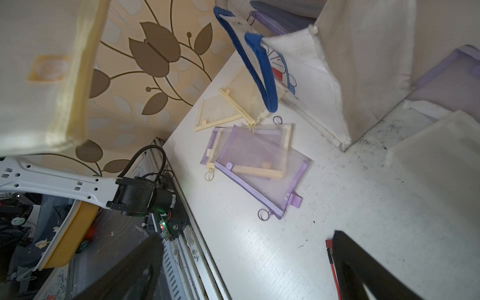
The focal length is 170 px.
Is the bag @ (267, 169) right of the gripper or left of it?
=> right
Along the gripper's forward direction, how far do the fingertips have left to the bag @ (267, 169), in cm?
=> 25.3
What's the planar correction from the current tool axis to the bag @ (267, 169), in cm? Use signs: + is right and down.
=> (5.1, 12.1)
